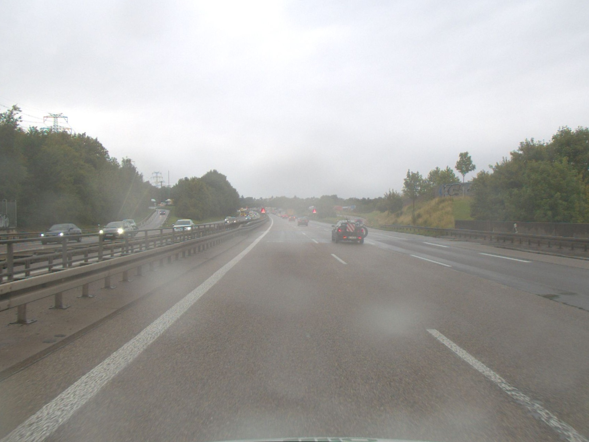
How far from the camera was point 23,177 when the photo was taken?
5738cm

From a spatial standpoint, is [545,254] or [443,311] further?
[545,254]

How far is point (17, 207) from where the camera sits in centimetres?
5660

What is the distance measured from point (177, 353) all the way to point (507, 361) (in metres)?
3.72

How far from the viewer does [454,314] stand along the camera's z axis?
32.5ft

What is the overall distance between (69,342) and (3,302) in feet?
2.96

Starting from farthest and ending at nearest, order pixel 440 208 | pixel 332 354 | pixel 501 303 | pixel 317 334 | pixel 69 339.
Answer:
pixel 440 208 > pixel 501 303 > pixel 317 334 > pixel 69 339 > pixel 332 354

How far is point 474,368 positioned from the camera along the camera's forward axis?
6208 mm

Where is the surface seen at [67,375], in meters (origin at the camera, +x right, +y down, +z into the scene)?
(-2.25, 1.46, 5.91)

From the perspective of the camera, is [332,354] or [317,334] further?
[317,334]

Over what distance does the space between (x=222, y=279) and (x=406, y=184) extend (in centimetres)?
6611

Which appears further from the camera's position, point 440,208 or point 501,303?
point 440,208

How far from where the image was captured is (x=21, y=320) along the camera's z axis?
826cm

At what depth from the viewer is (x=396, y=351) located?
702cm

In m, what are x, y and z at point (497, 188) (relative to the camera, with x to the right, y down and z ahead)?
(17.83, -2.70, 52.10)

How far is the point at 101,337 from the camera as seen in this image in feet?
25.5

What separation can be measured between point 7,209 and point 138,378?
2151 inches

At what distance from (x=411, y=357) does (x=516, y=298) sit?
616 cm

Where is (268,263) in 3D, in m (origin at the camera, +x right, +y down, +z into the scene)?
(-0.89, 1.37, 20.18)

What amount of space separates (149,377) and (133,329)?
2.57 metres

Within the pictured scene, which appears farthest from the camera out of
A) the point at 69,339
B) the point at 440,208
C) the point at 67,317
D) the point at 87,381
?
the point at 440,208

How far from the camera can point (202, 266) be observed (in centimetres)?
1884

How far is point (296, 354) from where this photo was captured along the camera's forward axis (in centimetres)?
681
